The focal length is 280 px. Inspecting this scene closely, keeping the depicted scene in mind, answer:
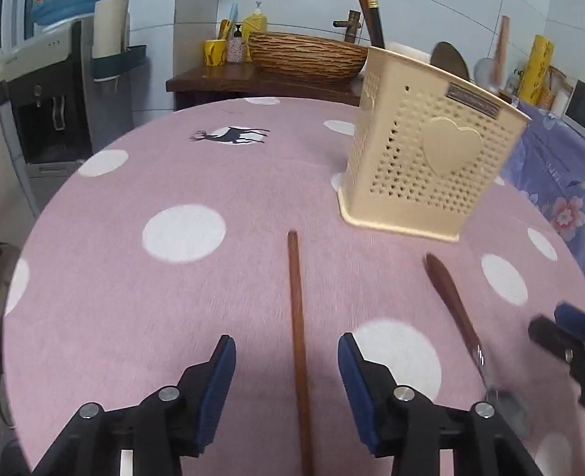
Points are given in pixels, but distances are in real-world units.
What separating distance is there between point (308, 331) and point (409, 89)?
0.580 feet

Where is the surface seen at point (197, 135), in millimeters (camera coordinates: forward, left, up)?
(360, 131, 145)

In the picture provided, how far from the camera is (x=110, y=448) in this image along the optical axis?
0.051m

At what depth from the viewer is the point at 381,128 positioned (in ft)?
0.619

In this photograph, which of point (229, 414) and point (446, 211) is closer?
point (229, 414)

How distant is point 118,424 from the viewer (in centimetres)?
5.9

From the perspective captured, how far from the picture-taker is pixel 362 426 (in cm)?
7.0

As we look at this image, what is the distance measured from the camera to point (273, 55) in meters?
0.683

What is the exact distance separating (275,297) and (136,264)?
10.8 cm

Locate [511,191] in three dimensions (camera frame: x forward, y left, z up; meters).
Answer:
(0.427, -0.430, 0.106)

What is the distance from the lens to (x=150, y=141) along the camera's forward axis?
0.341 m

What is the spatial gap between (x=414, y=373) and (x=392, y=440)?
111 millimetres

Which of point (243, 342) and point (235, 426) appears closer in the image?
point (235, 426)

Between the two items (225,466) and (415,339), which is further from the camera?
(415,339)

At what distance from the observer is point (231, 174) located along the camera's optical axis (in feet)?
0.956

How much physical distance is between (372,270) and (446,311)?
7.0 cm

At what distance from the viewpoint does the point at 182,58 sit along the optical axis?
73.6 cm
